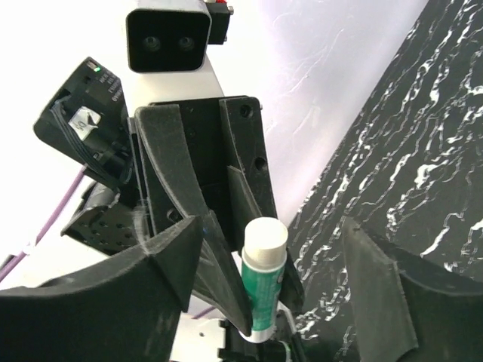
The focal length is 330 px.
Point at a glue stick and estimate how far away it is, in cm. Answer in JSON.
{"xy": [264, 254], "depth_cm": 13.0}
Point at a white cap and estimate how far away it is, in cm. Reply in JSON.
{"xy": [266, 230], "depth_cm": 13.4}
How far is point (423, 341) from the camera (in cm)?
6.2
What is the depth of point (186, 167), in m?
0.169
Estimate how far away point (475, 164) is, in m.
0.418
